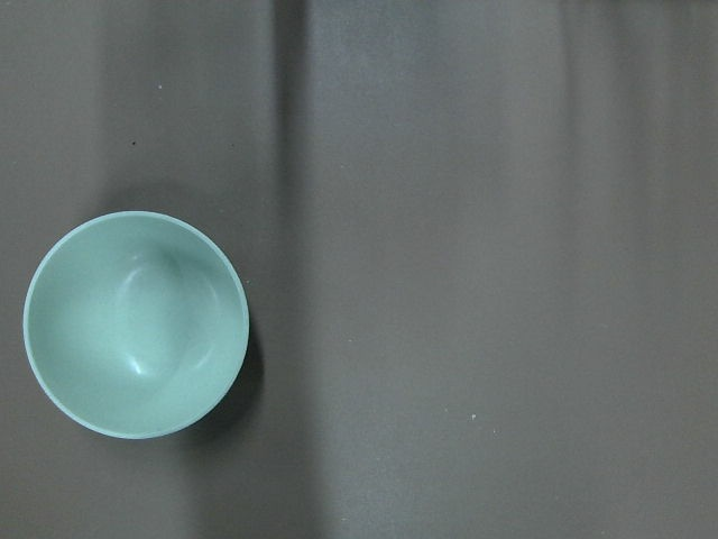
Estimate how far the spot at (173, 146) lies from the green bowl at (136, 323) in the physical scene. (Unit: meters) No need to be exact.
0.13 meters.
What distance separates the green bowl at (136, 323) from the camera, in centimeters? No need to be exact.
36 centimeters.
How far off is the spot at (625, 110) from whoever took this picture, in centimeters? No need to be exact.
36 centimeters.
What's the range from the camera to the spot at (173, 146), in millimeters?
364 millimeters.
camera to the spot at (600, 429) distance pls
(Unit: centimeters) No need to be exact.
36 centimeters.
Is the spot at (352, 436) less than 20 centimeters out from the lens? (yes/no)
No.
